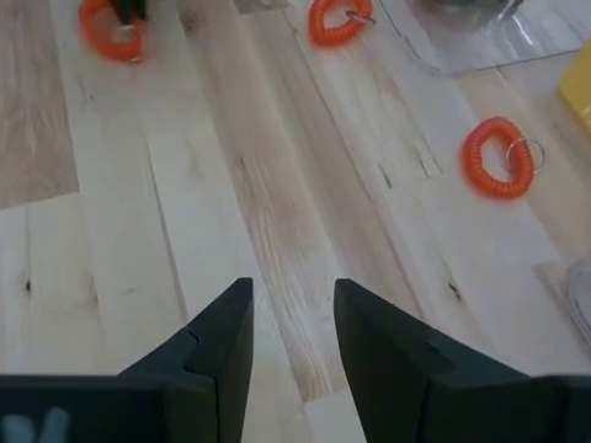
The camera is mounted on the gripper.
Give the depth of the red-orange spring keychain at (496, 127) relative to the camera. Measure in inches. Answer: 10.3
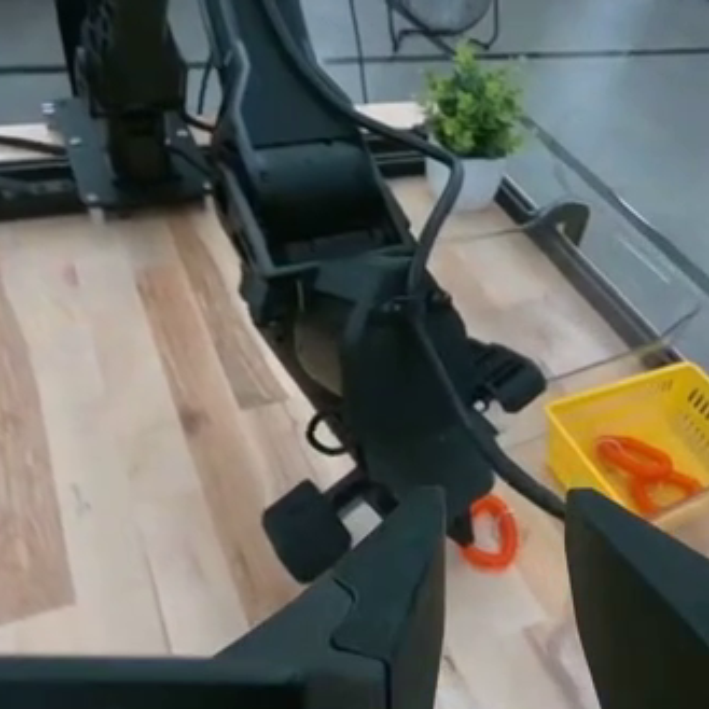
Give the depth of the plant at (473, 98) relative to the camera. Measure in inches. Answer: 26.6
